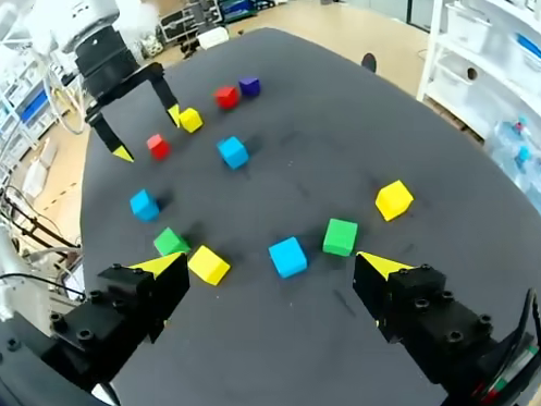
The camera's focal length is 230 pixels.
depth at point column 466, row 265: 197 millimeters.
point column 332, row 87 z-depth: 391 millimeters.
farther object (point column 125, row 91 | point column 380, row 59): Point column 380, row 59.
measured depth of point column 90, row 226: 330 millimeters.
